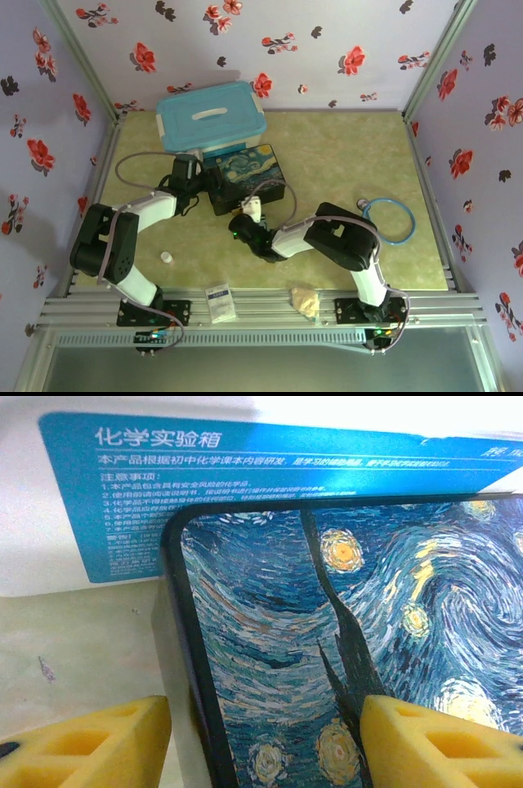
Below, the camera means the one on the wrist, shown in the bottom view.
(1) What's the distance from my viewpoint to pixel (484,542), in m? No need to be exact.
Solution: Roughly 0.14 meters.
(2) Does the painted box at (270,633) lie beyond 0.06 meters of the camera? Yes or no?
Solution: Yes.
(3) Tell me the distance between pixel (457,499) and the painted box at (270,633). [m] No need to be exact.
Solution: Roughly 0.11 meters.
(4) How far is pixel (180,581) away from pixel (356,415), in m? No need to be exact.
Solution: Roughly 0.06 meters.
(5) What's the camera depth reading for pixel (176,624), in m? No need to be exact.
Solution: Roughly 0.09 meters.
